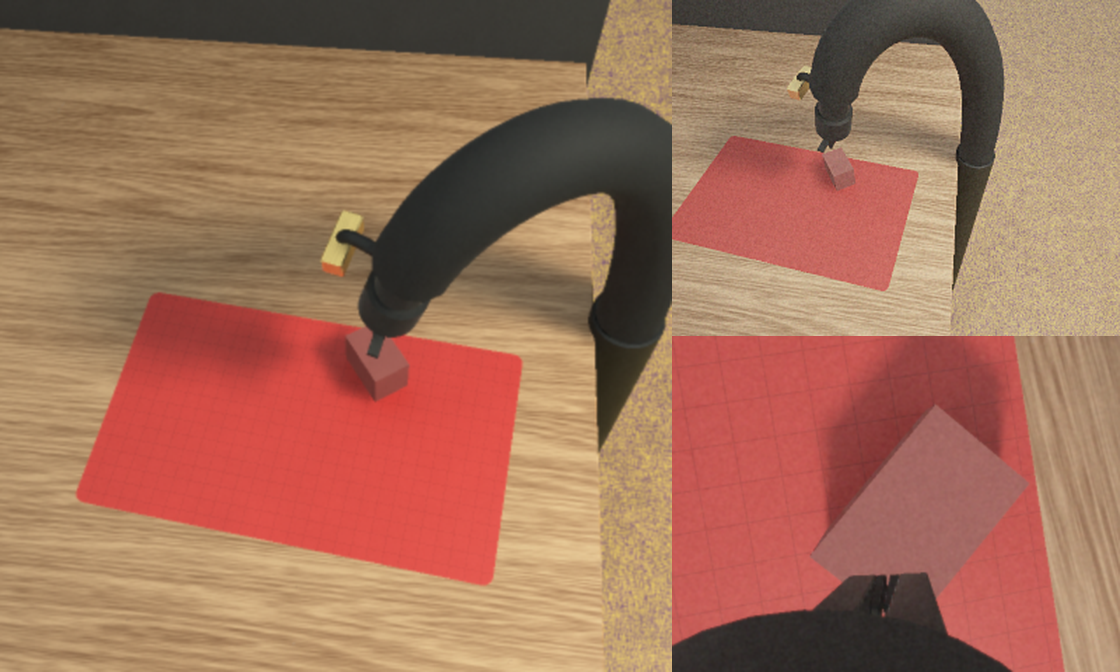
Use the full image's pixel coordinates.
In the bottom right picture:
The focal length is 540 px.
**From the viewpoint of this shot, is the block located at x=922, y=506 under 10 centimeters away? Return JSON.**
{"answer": false}

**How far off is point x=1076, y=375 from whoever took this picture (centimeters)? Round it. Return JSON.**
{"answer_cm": 24}

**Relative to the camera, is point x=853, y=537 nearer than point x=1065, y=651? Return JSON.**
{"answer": true}

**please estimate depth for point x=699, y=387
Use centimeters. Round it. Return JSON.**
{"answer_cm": 24}

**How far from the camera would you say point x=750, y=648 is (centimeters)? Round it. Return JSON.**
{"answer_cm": 6}

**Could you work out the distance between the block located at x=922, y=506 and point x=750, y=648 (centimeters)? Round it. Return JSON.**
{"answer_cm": 14}

